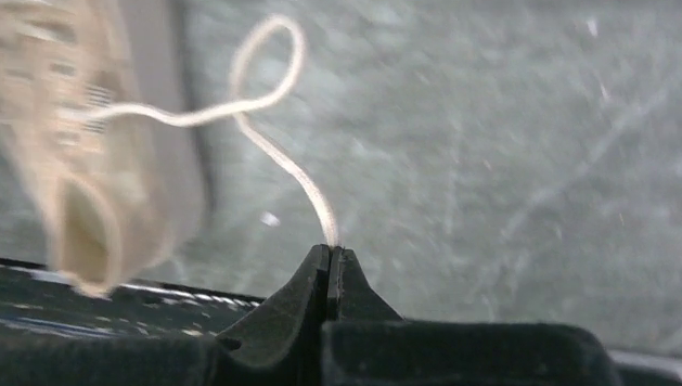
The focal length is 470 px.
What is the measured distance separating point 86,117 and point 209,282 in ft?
0.551

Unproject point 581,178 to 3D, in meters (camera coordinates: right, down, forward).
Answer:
(0.139, -0.008, 0.266)

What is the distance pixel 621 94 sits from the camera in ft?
0.785

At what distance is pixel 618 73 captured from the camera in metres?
0.234

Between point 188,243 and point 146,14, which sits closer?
point 146,14

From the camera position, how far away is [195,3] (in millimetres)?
254

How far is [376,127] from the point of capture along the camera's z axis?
0.893ft

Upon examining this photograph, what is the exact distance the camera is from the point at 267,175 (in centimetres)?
30.1

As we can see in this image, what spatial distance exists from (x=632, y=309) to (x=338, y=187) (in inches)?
8.38

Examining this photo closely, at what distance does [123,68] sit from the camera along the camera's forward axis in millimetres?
232

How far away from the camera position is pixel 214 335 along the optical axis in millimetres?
389

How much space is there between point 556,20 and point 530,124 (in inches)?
2.15

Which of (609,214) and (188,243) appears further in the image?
(188,243)

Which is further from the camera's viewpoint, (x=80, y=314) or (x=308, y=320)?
(x=80, y=314)

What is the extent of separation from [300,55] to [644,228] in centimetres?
22.6

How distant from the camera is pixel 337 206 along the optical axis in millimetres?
304

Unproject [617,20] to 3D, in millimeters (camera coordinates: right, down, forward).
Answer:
(133, -83, 222)
